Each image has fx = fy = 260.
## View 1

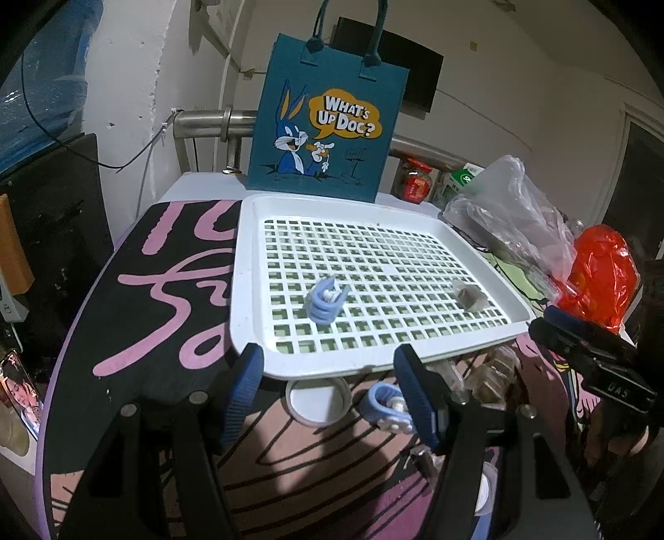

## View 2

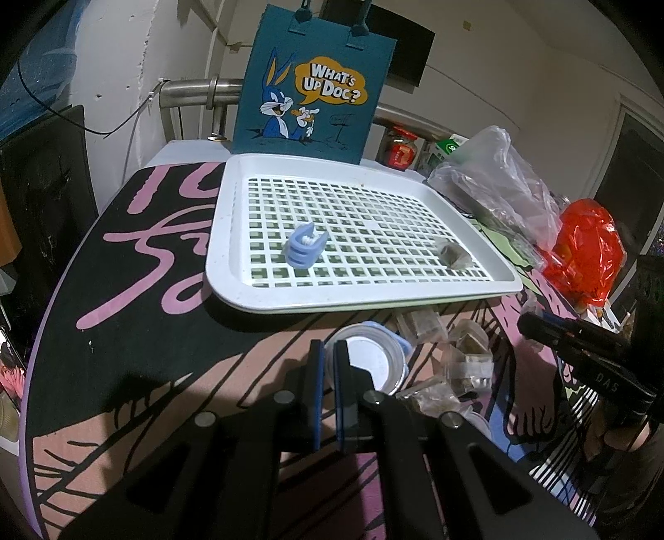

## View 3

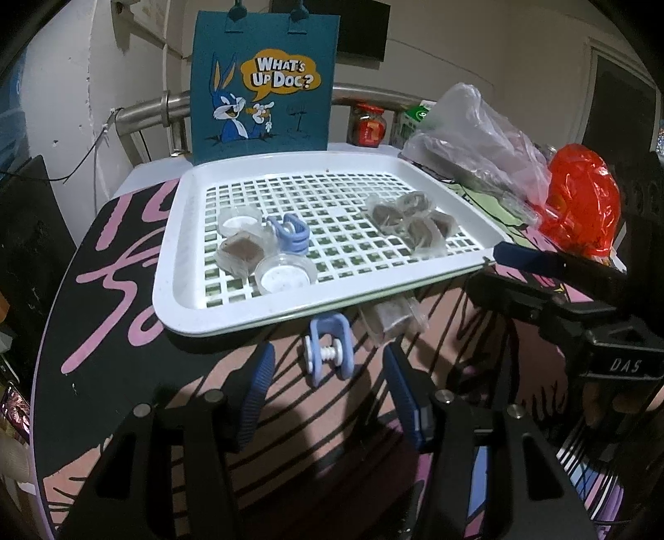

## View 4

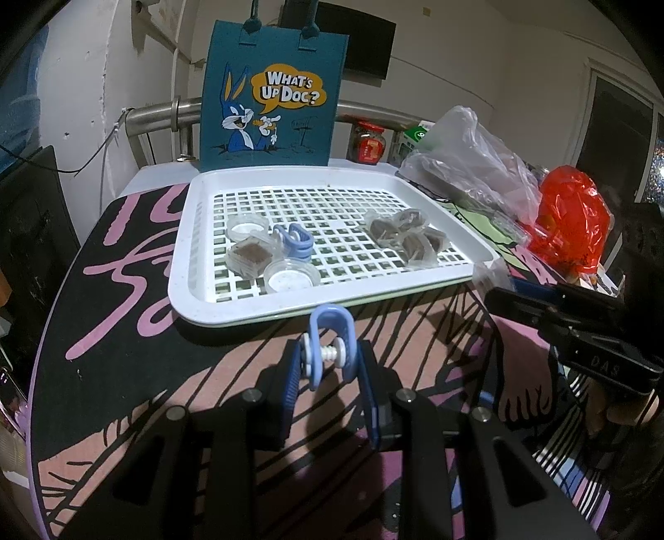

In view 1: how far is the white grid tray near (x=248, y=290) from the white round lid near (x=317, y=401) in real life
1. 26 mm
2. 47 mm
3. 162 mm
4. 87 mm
4

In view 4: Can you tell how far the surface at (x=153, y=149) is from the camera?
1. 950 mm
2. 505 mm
2

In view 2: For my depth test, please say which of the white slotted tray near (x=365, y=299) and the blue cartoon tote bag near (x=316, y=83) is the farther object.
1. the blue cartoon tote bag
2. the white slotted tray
1

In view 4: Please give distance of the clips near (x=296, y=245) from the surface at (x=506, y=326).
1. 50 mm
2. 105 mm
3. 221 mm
3

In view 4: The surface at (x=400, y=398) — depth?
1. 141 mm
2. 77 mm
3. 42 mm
2

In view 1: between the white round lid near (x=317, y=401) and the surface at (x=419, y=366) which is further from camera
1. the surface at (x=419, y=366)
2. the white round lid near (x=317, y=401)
2

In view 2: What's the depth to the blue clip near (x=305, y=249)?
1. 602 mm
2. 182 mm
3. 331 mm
2

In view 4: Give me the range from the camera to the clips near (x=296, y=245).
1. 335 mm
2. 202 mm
2

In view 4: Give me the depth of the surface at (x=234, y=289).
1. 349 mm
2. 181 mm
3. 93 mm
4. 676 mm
2

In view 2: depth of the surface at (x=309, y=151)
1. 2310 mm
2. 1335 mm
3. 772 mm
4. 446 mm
4

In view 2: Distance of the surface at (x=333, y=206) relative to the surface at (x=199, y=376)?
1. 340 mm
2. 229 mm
2

